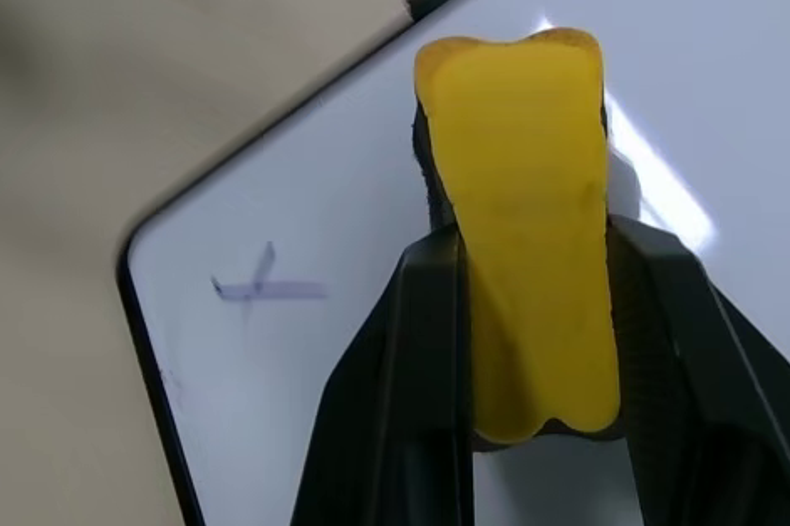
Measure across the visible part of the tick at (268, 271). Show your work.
Physical size ~ 1.4 cm
Endpoints: (267, 243), (269, 300)
Size in the image = sqrt((269 - 267)**2 + (300 - 243)**2) = 57 px
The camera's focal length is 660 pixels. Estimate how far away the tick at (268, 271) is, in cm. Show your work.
Distance from the camera = focal length * physical size / size in the image = 660 * 1.4 / 57 = 16.2 cm
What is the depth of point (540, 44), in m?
0.104
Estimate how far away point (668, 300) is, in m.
0.073
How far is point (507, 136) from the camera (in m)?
0.097
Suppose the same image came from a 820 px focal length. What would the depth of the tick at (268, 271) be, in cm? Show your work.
Distance from the camera = focal length * physical size / size in the image = 820 * 1.4 / 57 = 20.1 cm
